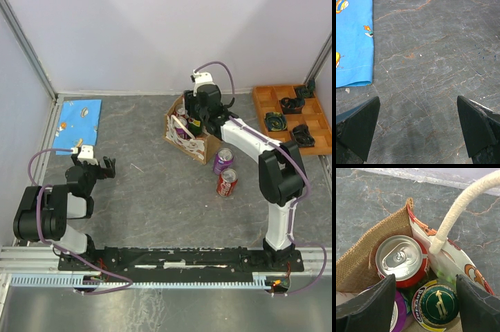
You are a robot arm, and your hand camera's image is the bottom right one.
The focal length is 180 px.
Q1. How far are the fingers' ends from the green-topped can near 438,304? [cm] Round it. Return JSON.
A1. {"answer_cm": 4}

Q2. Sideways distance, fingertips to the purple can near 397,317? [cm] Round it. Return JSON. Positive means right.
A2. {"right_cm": -3}

